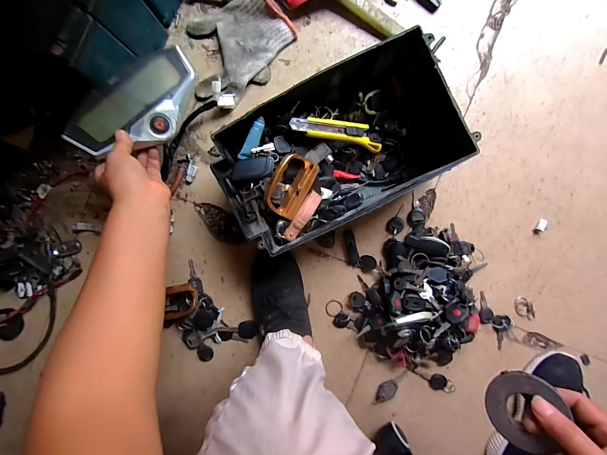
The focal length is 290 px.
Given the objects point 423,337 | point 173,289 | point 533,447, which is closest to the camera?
point 533,447

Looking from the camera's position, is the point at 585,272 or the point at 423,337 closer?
the point at 423,337

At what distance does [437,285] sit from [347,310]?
0.163 m

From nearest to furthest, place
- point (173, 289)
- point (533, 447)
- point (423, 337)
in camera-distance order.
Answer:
point (533, 447) → point (423, 337) → point (173, 289)

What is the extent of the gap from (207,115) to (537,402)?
60.2 cm

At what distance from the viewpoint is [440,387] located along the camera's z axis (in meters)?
0.543

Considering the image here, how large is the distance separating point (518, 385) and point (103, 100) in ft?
1.956

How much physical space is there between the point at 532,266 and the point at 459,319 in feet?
0.670

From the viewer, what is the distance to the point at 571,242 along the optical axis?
52.5 centimetres

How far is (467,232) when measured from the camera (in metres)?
0.533

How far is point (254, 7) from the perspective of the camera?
50.7 centimetres

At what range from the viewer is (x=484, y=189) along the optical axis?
525 millimetres

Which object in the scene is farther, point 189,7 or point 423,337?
point 189,7

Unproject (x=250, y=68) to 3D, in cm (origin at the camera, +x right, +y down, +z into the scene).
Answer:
(-9.4, -28.4, 51.5)

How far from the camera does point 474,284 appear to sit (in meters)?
0.533

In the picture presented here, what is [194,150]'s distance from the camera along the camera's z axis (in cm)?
53.8

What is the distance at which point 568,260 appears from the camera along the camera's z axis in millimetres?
526

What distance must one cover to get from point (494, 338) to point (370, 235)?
0.304 meters

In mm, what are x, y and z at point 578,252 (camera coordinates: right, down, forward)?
(503, 47, 526)

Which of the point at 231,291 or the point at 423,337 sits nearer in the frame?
the point at 423,337

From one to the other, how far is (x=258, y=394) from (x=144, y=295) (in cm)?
15.4

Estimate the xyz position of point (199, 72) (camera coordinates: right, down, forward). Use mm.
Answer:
(-192, -286, 533)

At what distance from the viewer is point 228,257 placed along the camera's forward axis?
1.803ft
